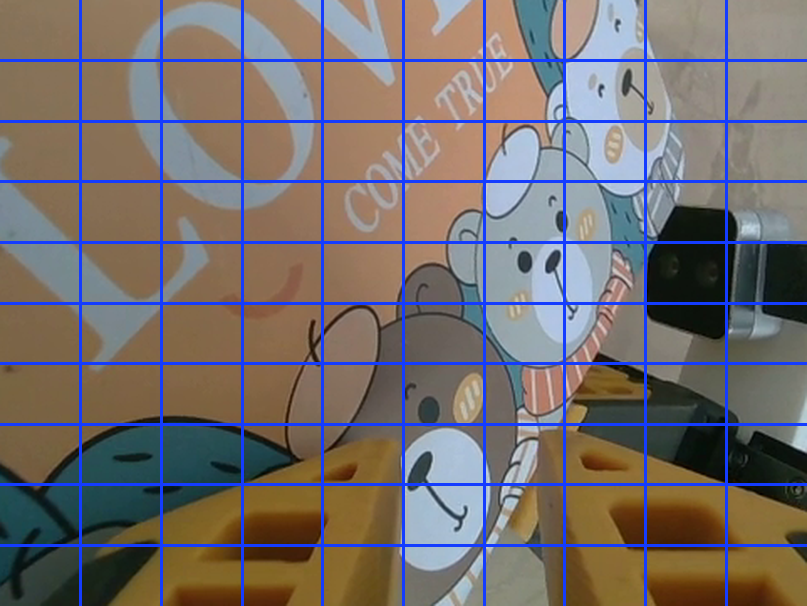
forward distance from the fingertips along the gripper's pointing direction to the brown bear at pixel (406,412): 11 mm
